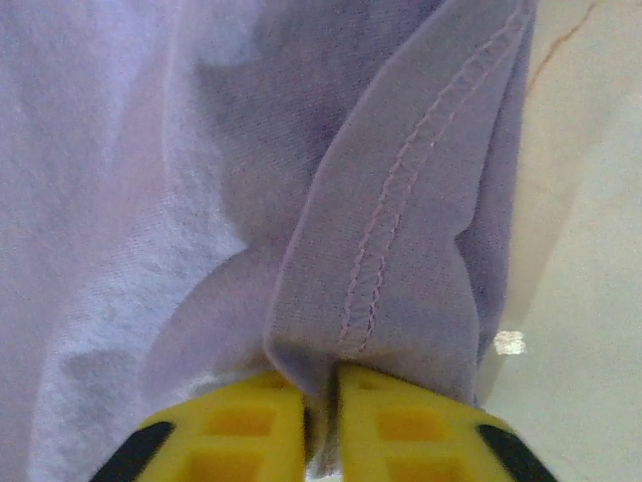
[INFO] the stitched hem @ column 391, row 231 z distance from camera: 3.0 in
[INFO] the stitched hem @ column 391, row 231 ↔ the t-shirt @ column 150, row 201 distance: 2.2 in
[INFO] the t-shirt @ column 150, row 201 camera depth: 3.7 in
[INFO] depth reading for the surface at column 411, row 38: 2.8 in
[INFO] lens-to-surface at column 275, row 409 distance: 2.8 in
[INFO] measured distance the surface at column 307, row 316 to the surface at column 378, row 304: 0.6 in
